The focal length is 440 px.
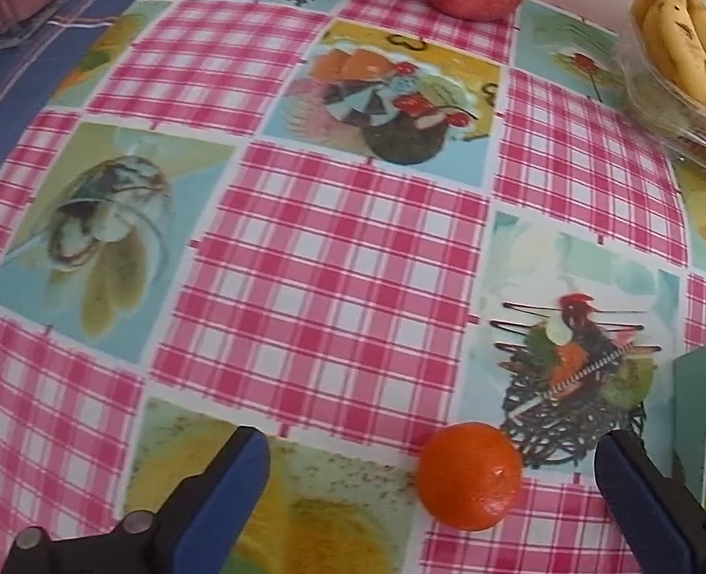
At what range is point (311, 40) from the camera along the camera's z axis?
0.25 m

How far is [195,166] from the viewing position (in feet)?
0.68

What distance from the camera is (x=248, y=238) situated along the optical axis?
7.58 inches

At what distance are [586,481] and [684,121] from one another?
0.22 m

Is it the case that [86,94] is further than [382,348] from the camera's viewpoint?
Yes

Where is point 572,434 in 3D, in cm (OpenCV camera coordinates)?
(9.4, 6.5, 16.5)

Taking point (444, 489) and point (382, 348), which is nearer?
point (444, 489)

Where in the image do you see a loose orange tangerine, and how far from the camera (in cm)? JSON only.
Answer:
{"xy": [469, 476], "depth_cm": 12.9}

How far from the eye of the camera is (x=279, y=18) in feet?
0.84

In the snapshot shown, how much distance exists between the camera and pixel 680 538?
0.05 m

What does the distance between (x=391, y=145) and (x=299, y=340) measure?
0.356ft

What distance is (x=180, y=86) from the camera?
227 millimetres

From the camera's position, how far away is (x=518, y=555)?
0.472 ft

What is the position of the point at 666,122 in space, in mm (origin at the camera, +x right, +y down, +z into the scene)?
(194, -110, 211)

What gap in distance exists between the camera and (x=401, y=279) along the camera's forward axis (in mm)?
189

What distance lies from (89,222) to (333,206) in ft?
0.42

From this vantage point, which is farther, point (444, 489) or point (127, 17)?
point (127, 17)

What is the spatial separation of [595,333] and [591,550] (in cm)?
10.3
